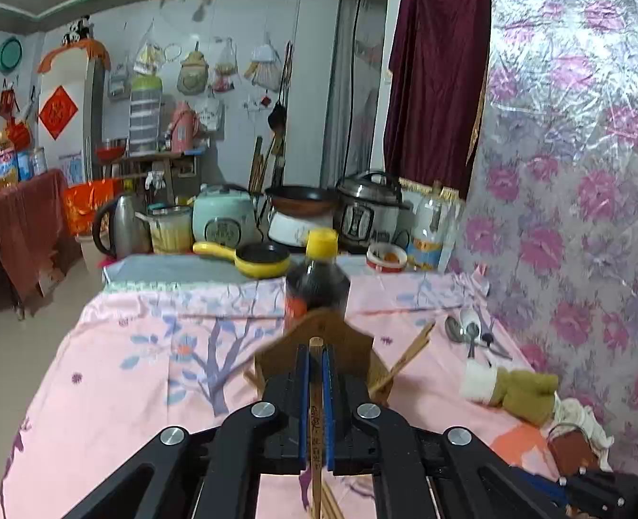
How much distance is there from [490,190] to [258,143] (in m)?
2.019

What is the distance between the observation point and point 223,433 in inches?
2.52

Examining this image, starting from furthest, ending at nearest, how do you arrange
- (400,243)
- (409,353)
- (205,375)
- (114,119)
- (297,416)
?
(114,119), (400,243), (205,375), (409,353), (297,416)

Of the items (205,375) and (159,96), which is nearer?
(205,375)

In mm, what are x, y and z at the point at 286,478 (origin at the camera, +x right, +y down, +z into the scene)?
(-40, 269, 287)

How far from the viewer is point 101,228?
0.828m

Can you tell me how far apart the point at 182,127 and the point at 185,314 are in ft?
5.616

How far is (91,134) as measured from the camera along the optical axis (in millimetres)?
1634

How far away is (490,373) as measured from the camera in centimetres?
40.1

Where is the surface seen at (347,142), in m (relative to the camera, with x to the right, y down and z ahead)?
(0.229, -0.942, 2.217)

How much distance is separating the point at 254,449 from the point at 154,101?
2.242 meters

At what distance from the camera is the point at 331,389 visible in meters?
0.087

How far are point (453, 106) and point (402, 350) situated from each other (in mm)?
698

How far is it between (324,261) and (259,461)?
265 millimetres

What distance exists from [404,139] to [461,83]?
420 mm

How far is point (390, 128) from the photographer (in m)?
1.063

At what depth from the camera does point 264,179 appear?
2.343m

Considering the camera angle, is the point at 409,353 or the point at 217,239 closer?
the point at 409,353

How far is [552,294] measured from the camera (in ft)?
1.608

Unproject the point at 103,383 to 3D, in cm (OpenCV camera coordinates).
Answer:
(-36.3, 19.9, 35.8)

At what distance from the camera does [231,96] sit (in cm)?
203.1

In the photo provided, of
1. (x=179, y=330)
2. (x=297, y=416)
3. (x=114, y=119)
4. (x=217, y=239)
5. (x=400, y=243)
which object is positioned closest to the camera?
(x=297, y=416)

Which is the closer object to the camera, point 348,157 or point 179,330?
point 179,330
